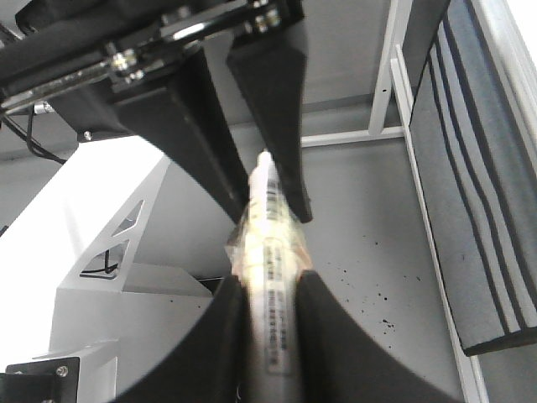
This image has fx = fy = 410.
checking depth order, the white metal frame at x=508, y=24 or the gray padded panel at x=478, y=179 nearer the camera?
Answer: the white metal frame
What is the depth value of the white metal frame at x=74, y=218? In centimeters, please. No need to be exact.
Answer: 47 cm
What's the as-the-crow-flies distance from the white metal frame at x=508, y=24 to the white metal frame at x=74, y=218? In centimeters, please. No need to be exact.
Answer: 46 cm
